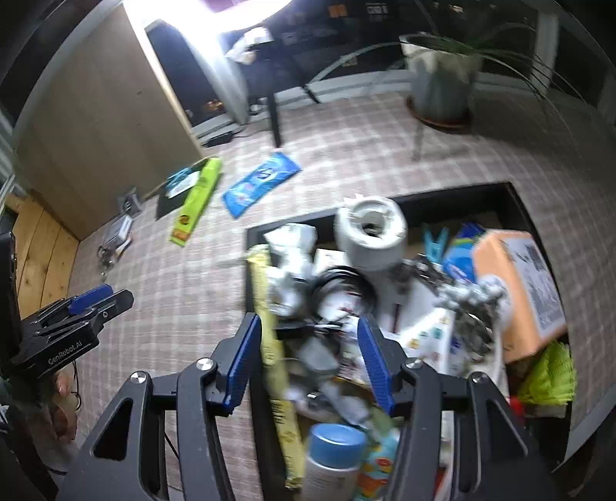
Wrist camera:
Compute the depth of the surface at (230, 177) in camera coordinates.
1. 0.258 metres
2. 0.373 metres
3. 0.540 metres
2. 0.373 metres
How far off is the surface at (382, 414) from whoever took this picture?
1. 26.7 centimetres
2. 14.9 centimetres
2. 14.9 centimetres
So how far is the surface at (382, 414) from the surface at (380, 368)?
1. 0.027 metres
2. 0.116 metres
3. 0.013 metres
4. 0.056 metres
2. 0.116 metres
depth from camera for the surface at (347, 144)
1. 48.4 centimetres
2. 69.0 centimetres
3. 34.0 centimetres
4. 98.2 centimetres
3. 34.0 centimetres
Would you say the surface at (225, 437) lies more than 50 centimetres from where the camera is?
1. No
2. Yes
1. No
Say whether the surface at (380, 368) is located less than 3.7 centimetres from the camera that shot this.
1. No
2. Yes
1. No
